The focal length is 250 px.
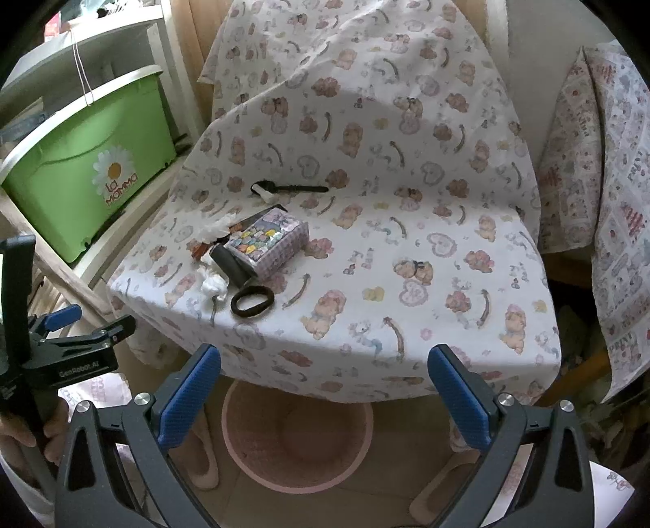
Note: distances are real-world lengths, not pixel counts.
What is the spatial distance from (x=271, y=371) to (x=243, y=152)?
30.5 cm

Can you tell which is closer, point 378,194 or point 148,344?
point 378,194

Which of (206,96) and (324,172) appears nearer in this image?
(324,172)

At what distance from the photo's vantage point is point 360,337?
0.189 m

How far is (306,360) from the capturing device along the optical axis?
0.210m

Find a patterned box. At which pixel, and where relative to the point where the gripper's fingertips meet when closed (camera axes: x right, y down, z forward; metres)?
(268,244), offset (-0.054, -0.065, 0.103)

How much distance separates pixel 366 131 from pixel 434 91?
4.33 inches

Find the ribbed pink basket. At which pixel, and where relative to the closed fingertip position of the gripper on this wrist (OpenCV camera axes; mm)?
[299,439], offset (-59, 341, 347)

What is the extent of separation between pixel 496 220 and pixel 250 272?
296 mm

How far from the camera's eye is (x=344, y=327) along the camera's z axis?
0.197 metres

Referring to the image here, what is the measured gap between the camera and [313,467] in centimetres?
39.8

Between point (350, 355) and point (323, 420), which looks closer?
point (350, 355)

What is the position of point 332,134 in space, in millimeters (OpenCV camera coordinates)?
(10, -178, 283)

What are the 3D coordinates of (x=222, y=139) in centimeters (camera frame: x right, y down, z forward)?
(-15.3, -20.2, 31.4)

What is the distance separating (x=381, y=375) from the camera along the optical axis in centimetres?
19.9

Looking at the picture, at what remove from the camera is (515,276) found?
199mm

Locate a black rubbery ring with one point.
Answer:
[252, 301]

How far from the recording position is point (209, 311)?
0.737 feet

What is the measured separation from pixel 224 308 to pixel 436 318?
192 mm

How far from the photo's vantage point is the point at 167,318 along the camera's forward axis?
249 mm
